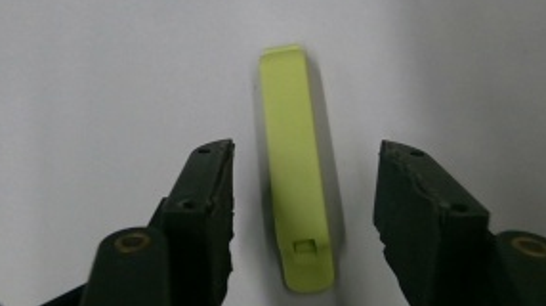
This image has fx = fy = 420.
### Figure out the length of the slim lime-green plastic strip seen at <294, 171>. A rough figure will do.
3 in

